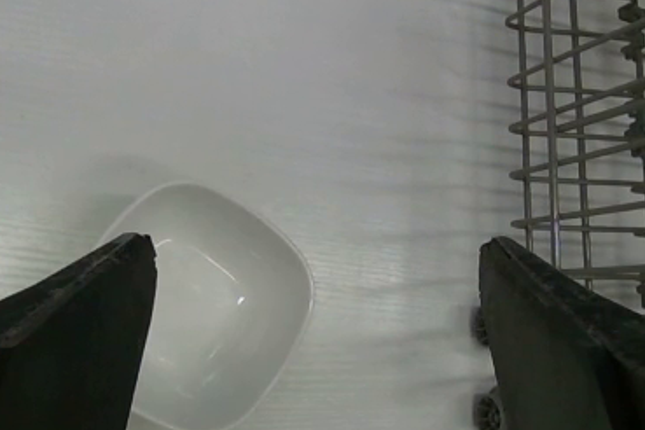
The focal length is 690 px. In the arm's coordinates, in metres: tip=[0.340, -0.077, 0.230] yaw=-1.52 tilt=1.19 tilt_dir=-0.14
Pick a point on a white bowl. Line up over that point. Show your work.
White bowl: pixel (233, 301)
Spot straight below the gripper: (156, 306)
Error right in the image ~ 0.038 m
Error up in the image ~ 0.003 m
Image right, in the arm's axes = (cos(yaw), sin(yaw)) = (cos(-1.52), sin(-1.52)) = (0.051, -0.999)
Image up, in the arm's axes = (-sin(yaw), cos(yaw)) = (0.999, 0.051)
Move = error right * image right + error up * image up = 0.038 * (0.051, -0.999) + 0.003 * (0.999, 0.051) = (0.005, -0.038) m
Target = tip + move = (0.340, -0.077) + (0.005, -0.038) = (0.345, -0.115) m
Distance to move = sqrt(0.005**2 + (-0.038)**2) = 0.038 m
Lined up to begin with (within 0.02 m)? 0.038 >= 0.02, so no
